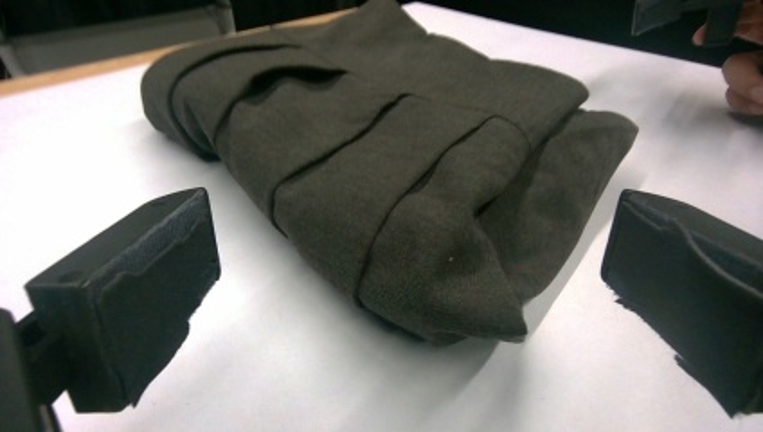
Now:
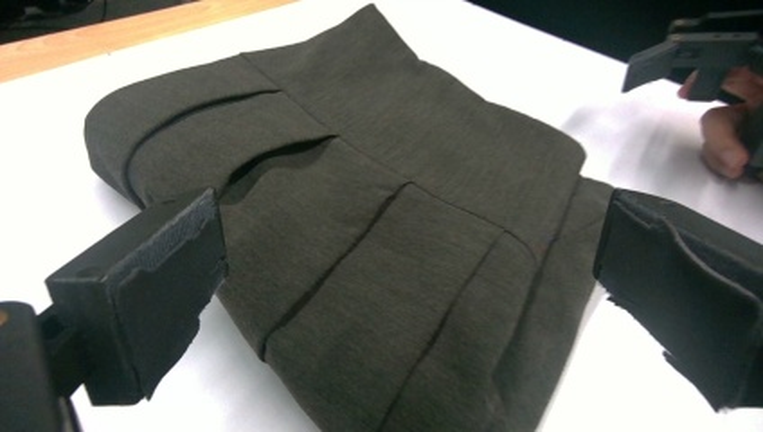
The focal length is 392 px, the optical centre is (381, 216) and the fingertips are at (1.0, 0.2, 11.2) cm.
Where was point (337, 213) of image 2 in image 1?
[343, 117]
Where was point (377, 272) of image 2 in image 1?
[375, 147]
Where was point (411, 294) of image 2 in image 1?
[403, 154]
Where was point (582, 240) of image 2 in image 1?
[579, 137]
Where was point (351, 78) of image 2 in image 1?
[365, 44]
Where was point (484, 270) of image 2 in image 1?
[474, 138]
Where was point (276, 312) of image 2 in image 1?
[284, 170]
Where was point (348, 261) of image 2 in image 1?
[350, 145]
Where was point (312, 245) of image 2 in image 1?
[319, 134]
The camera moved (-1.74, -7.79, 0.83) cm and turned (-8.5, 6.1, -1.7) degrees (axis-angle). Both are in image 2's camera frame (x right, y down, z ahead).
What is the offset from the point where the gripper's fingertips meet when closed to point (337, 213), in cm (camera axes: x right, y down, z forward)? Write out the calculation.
Same point in image 1: (343, 117)
Lens distortion: small
With the camera's turn undone = (343, 117) rotated by (8.5, -6.1, 1.7) degrees = (301, 48)
Parallax in y = 48 - 213 = -165 px
Pixels from centre = 48 - 216 = -168 px
Depth = (focal length · move down - pixels from centre · move ahead) / parallax = (392 · (-7.79) - (-168) · 0.83) / (-165) = (-3053.68 - (-139.44)) / (-165) = -2914.24 / (-165) = 17.7 cm
Right of the camera = (x - centre x) · depth / focal length = (337 - 381) · 17.7 / 392 = -2.0 cm
Down from the camera = (y - centre y) · depth / focal length = (213 - 216) · 17.7 / 392 = -0.1 cm
Offset = (right, down, depth) - fingertips = (-2.0, -0.1, 17.7) - (1.0, 0.2, 11.2) = (-3.0, -0.3, 6.5) cm
Between the fingers? no
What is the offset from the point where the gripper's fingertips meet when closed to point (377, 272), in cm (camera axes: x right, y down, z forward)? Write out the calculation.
Same point in image 1: (375, 147)
Lens distortion: small
With the camera's turn undone = (375, 147) rotated by (8.5, -6.1, 1.7) degrees = (335, 83)
Parallax in y = 83 - 272 = -189 px
Pixels from centre = 83 - 216 = -133 px
Depth = (focal length · move down - pixels from centre · move ahead) / parallax = (392 · (-7.79) - (-133) · 0.83) / (-189) = (-3053.68 - (-110.39)) / (-189) = -2943.29 / (-189) = 15.6 cm
Right of the camera = (x - centre x) · depth / focal length = (377 - 381) · 15.6 / 392 = -0.2 cm
Down from the camera = (y - centre y) · depth / focal length = (272 - 216) · 15.6 / 392 = 2.2 cm
Offset = (right, down, depth) - fingertips = (-0.2, 2.2, 15.6) - (1.0, 0.2, 11.2) = (-1.2, 2.0, 4.4) cm
Between the fingers? no
